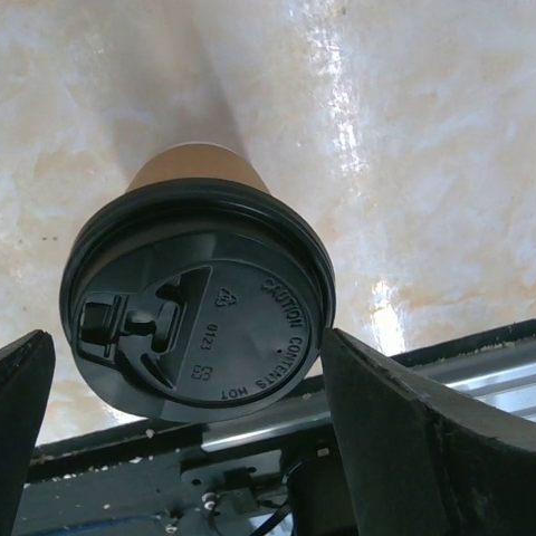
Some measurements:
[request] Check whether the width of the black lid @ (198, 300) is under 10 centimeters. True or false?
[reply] true
